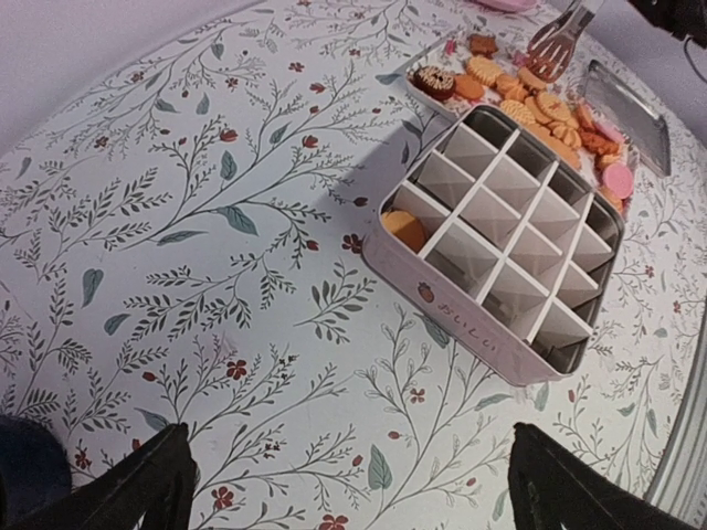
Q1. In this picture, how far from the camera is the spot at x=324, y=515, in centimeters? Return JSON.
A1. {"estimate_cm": 21.1}

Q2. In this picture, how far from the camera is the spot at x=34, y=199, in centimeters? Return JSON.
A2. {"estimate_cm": 25.8}

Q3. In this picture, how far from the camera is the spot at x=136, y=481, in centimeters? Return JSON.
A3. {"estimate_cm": 6.3}

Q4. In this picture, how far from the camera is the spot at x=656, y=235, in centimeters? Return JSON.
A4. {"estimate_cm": 36.7}

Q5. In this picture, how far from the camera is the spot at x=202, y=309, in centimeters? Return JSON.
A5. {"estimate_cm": 25.2}

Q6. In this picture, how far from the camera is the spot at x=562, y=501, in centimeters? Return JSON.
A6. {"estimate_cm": 6.2}

